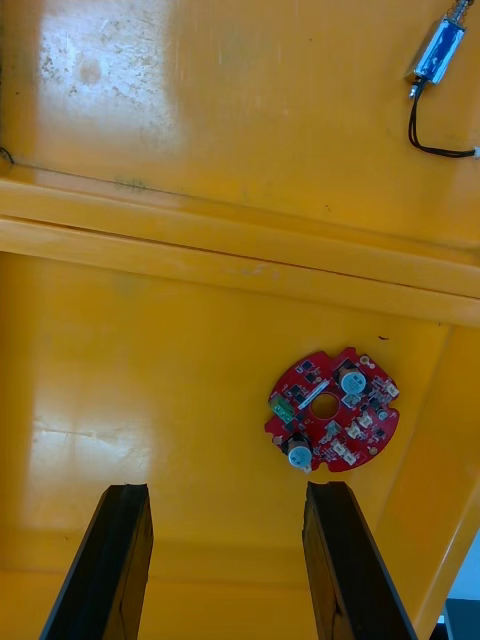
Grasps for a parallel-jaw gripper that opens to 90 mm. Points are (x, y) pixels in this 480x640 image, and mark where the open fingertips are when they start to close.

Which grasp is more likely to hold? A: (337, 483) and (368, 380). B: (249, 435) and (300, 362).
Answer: B

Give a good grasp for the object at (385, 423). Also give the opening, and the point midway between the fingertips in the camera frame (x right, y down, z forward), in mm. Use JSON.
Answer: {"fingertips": [[313, 358], [402, 424]], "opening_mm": 90, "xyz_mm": [91, 58, 276]}

